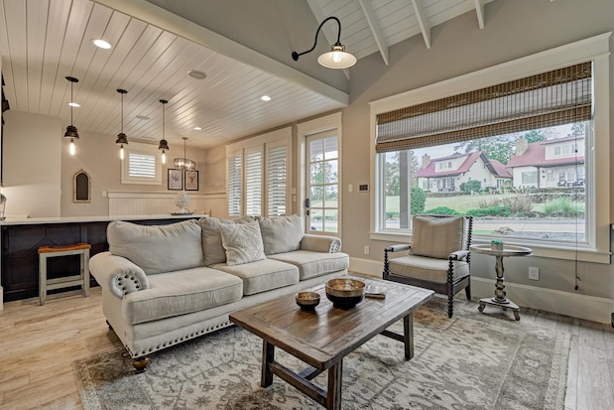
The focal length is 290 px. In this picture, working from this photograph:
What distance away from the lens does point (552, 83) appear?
2.78 meters

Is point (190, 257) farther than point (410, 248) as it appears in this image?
No

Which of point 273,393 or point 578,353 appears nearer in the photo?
point 273,393

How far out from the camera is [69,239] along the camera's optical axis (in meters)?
3.54

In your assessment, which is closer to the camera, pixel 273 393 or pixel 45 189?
pixel 273 393

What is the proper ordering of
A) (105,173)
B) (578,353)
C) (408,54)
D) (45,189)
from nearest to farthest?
(578,353), (408,54), (45,189), (105,173)

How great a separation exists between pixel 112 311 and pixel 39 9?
2.31 meters

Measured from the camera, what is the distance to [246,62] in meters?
2.99

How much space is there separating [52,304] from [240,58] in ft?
10.6

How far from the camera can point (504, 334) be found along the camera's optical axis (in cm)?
237

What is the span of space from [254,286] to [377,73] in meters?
3.33

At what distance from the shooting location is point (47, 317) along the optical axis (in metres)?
2.70

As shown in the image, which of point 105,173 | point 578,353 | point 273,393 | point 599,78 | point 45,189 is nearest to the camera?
point 273,393

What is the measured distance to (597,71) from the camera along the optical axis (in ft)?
8.42

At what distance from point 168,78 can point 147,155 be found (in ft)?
12.3

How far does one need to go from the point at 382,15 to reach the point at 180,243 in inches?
140

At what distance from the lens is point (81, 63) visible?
2.91 metres

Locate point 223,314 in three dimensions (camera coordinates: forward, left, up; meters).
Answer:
(2.26, 0.65, -0.85)

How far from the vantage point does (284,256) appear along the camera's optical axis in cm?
319

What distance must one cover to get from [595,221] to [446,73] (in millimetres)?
2113

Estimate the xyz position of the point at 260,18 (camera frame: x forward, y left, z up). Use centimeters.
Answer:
(315, 51, 204)

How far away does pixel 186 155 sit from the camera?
23.3ft

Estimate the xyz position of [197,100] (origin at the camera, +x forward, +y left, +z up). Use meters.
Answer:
(4.03, 1.53, 1.46)
